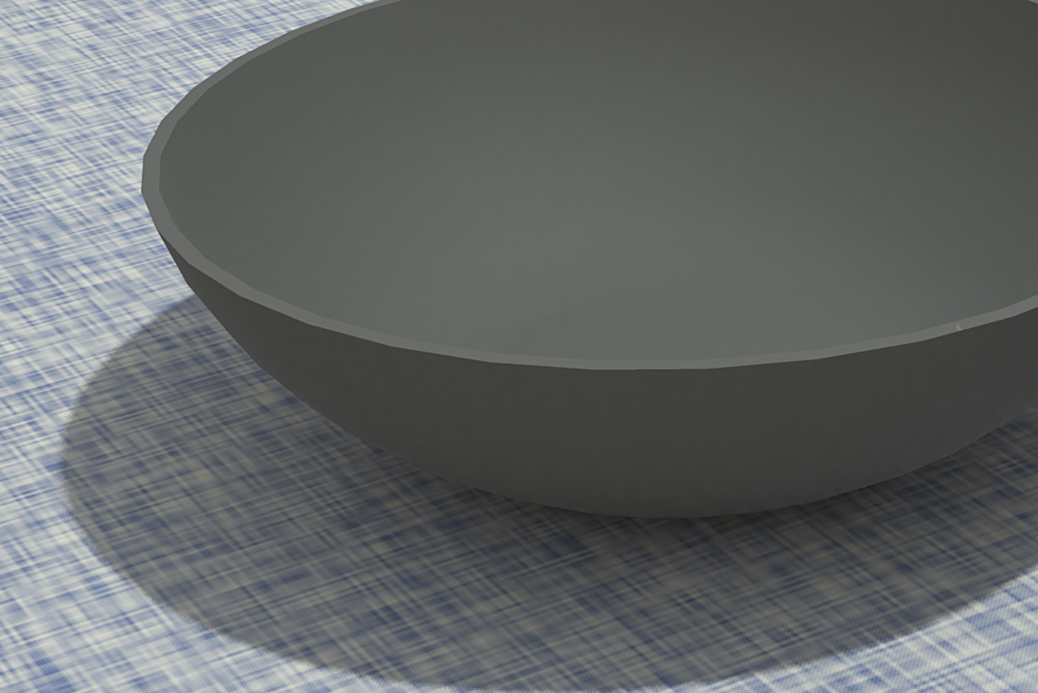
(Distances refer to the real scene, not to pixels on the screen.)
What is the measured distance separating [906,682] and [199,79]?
0.983 feet

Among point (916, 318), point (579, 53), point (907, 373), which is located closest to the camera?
point (907, 373)

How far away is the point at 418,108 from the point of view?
57.3cm

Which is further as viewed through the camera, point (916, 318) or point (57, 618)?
point (916, 318)

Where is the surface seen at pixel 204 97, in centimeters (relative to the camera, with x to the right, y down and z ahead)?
(-5.7, -4.5, 53.3)

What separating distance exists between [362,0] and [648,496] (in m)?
0.301

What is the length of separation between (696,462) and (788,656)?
0.114ft

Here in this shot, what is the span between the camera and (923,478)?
0.499 m

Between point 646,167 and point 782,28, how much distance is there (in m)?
0.038

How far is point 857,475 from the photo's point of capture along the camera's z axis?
0.457 m

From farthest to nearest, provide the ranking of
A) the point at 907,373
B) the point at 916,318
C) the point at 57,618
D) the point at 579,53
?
the point at 579,53 > the point at 916,318 > the point at 57,618 > the point at 907,373

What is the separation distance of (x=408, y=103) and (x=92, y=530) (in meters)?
0.119

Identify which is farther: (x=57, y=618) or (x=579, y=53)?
(x=579, y=53)

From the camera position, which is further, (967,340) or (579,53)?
(579,53)

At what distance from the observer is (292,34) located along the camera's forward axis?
559mm

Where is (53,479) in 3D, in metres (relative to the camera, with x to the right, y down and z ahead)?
(-0.081, 0.023, 0.515)

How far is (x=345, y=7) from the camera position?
726 millimetres

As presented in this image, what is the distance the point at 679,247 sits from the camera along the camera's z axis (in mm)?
572

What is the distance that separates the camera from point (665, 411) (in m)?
0.431

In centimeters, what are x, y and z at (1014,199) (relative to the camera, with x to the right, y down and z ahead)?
(9.2, -2.7, 54.6)

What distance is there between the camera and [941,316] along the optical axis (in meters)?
0.540

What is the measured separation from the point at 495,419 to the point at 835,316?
12.5 centimetres

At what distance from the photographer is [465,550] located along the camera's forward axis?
1.591 ft
